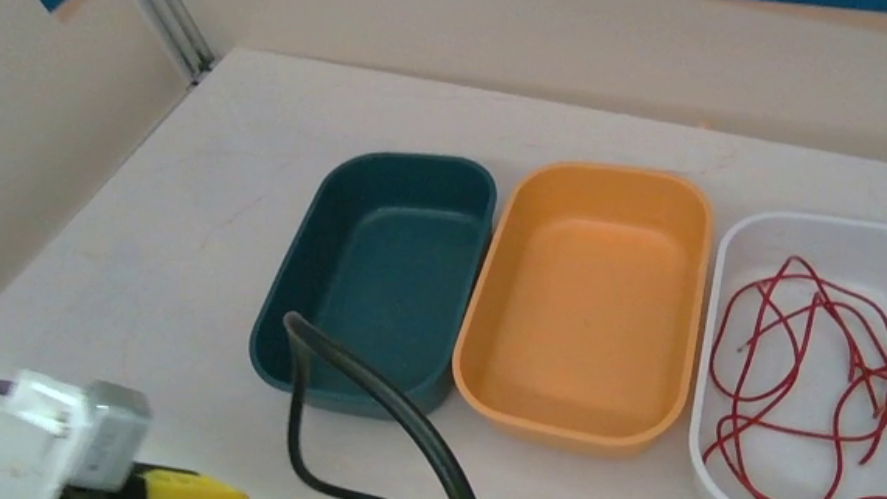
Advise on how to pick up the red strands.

Grip a few strands together and lift slowly, since they are tangled and may pull the others along.

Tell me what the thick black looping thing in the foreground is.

It looks like a bent black cable.

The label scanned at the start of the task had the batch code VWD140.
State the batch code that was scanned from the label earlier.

VWD140

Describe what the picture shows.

Three open containers, one teal, one orange and one white holding tangled red wires, sit in a row on a pale surface, with a black cable looping in front of them.

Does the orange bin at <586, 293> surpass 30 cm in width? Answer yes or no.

No

